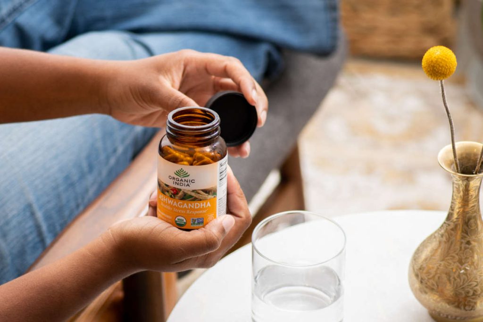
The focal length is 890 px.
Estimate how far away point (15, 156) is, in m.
0.960
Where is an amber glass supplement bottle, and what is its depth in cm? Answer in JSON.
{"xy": [192, 169], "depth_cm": 68.3}
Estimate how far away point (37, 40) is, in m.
1.154
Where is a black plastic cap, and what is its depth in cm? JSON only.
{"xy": [234, 116], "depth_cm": 85.8}
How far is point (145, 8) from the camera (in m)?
1.242
